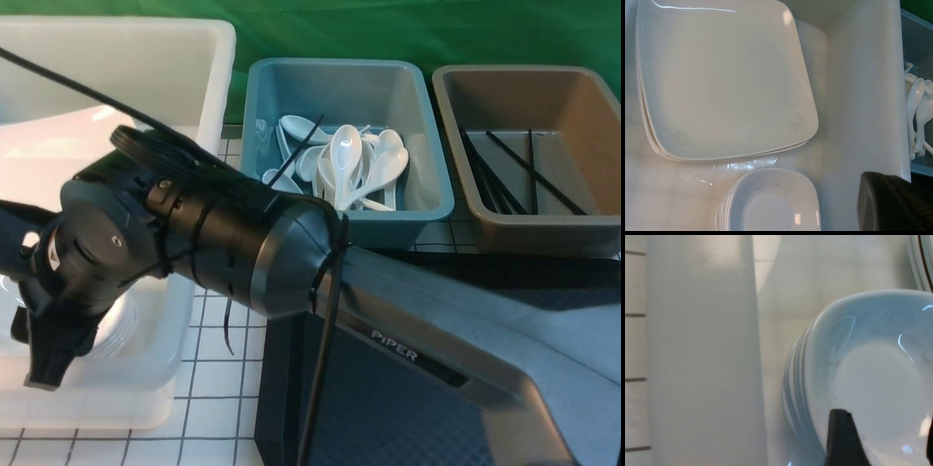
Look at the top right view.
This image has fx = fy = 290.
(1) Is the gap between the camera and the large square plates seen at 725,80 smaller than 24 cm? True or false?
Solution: False.
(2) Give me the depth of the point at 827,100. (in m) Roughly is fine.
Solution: Roughly 0.51 m.
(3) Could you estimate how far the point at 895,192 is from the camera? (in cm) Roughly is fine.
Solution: Roughly 9 cm.
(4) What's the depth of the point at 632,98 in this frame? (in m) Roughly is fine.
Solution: Roughly 0.37 m.
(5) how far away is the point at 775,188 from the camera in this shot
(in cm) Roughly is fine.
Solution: Roughly 39 cm.
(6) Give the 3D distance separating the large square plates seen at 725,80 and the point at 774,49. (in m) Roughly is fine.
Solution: Roughly 0.10 m.
